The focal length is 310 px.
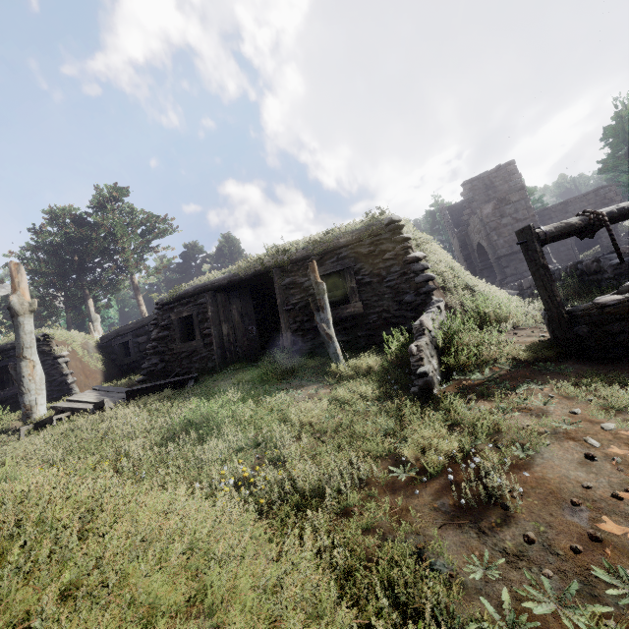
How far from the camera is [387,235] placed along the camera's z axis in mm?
7207

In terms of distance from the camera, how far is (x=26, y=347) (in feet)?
29.2

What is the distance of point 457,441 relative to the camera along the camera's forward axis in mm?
2955

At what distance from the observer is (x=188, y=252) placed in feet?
153

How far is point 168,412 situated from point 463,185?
97.6ft

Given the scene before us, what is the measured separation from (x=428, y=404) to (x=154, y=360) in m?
9.77

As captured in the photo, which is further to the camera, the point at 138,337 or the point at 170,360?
the point at 138,337

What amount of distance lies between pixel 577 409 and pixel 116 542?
379 cm

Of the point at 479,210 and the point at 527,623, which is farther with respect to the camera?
the point at 479,210

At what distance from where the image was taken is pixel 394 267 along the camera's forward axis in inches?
281

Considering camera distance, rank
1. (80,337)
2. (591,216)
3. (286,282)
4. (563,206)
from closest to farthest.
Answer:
(591,216) < (286,282) < (80,337) < (563,206)

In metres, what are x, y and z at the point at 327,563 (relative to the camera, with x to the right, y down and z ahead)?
(0.08, 1.54, 1.94)

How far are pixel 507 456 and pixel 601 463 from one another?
611 mm

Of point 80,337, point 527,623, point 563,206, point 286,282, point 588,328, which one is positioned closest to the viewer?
point 527,623

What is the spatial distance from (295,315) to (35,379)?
7.66 metres

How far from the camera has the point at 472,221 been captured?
23812 millimetres

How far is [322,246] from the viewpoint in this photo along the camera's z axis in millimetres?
7965

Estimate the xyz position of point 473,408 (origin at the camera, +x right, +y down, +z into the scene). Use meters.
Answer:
(1.68, 0.99, 3.33)

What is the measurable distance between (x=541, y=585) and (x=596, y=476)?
104 centimetres

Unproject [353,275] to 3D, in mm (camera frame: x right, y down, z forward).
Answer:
(938, -938, 7602)

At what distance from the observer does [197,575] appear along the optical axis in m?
1.48

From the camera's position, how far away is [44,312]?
32.6m

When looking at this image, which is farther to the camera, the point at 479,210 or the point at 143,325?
the point at 479,210
